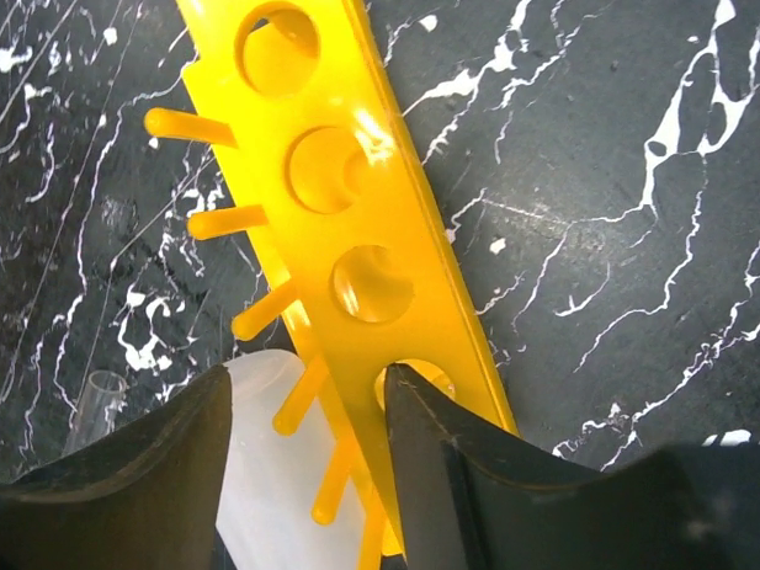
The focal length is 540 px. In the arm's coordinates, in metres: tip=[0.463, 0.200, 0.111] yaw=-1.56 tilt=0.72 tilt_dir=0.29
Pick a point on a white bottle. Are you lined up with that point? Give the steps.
White bottle: at (293, 554)
Spot straight below the gripper: (341, 302)
Error right in the image ~ -0.008 m
Error up in the image ~ -0.086 m
Image right, in the arm's axes = (cos(yaw), sin(yaw)) = (cos(-1.56), sin(-1.56)) = (0.011, -1.000)
Image up, in the arm's axes = (-sin(yaw), cos(yaw)) = (1.000, 0.011)
Move = error right * image right + error up * image up = -0.008 * (0.011, -1.000) + (-0.086) * (1.000, 0.011) = (-0.086, 0.007) m
New position = tip + move = (0.463, 0.200) + (-0.086, 0.007) = (0.377, 0.207) m
Distance to move = sqrt((-0.086)**2 + 0.007**2) = 0.086 m
Lined up (within 0.02 m)? 0.086 >= 0.02, so no
